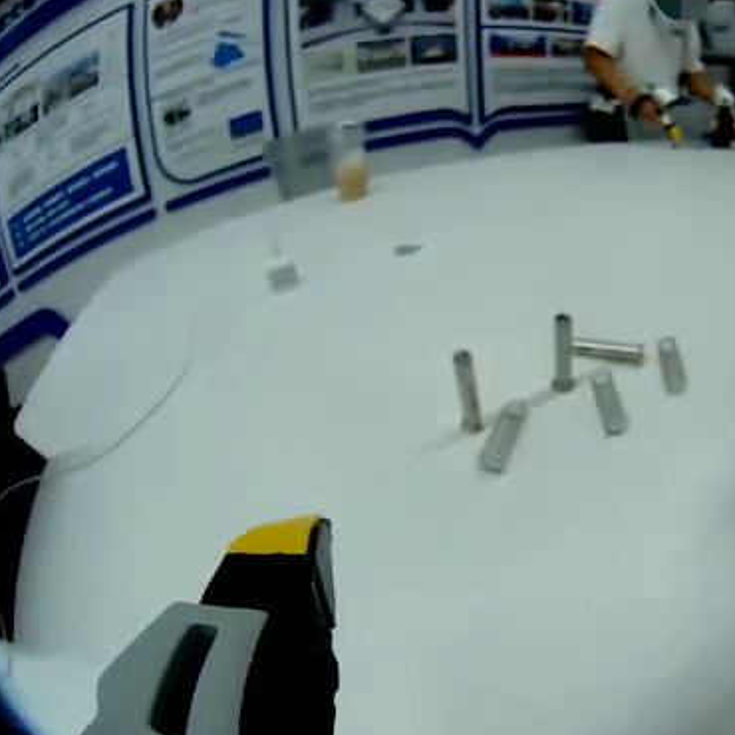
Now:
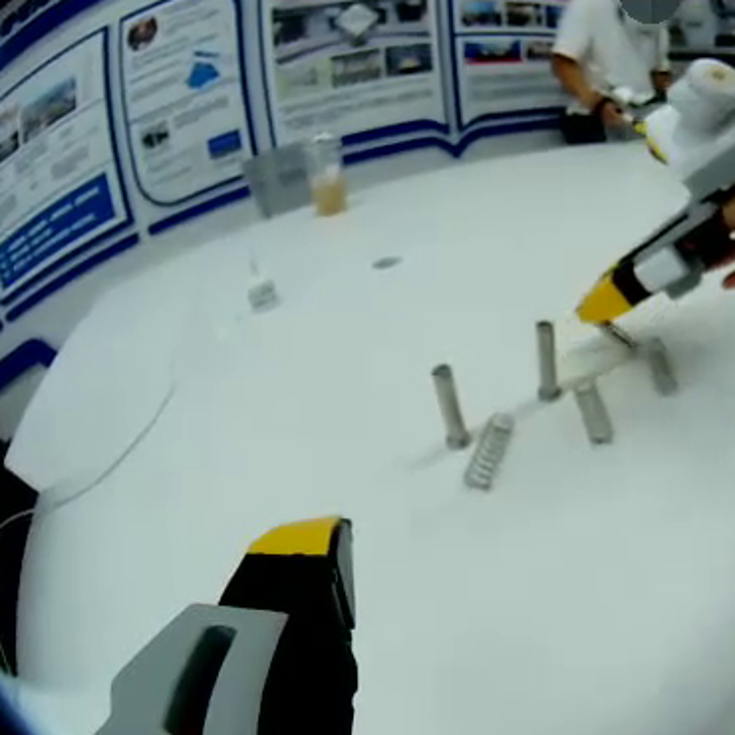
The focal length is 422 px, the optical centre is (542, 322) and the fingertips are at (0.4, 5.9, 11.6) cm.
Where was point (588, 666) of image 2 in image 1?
[594, 650]
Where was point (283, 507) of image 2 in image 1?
[292, 485]
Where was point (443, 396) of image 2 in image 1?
[462, 381]
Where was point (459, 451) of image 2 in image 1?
[474, 436]
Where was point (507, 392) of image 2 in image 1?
[523, 380]
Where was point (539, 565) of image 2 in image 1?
[547, 548]
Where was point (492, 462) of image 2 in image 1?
[505, 448]
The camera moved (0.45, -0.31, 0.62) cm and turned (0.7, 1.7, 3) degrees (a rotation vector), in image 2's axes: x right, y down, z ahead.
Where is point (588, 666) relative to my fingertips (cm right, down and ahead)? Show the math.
Same point in image 1: (594, 650)
Lens distortion: too large to triangulate
Estimated depth ≈ 13.7 cm
Right of the camera ≈ 2.0 cm
Down from the camera ≈ 14.9 cm
From the fingertips = (right, down, depth) − fingertips = (2.0, 14.9, 13.7) − (0.4, 5.9, 11.6) = (1.6, 9.0, 2.1) cm
Between the fingers? no
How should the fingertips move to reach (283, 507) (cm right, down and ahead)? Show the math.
Same point in image 1: (292, 485)
Lens distortion: too large to triangulate
Estimated depth ≈ 21.0 cm
Right of the camera ≈ -16.3 cm
Down from the camera ≈ 11.6 cm
From the fingertips = (right, down, depth) − fingertips = (-16.3, 11.6, 21.0) − (0.4, 5.9, 11.6) = (-16.7, 5.7, 9.4) cm
Between the fingers? no
